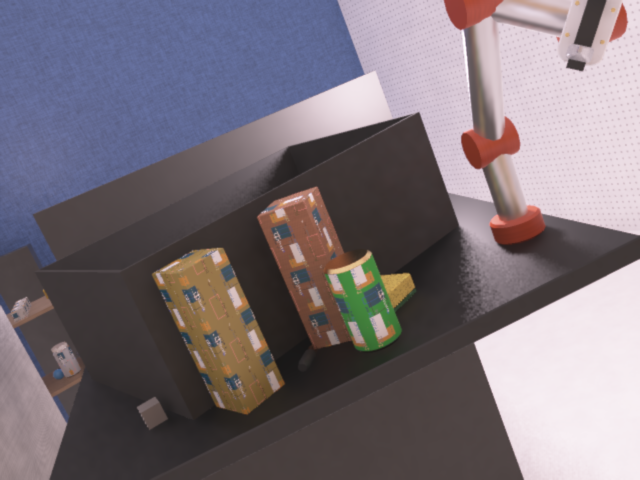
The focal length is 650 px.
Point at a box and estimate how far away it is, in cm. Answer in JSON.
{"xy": [219, 329], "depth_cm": 79.6}
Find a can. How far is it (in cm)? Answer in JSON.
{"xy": [363, 300], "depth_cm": 81.9}
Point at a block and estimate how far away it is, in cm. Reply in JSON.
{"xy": [152, 413], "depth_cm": 88.5}
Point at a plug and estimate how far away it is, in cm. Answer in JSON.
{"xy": [307, 358], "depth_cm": 87.3}
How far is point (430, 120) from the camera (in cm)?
398.1
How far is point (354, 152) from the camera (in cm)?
104.7
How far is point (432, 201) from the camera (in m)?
1.154
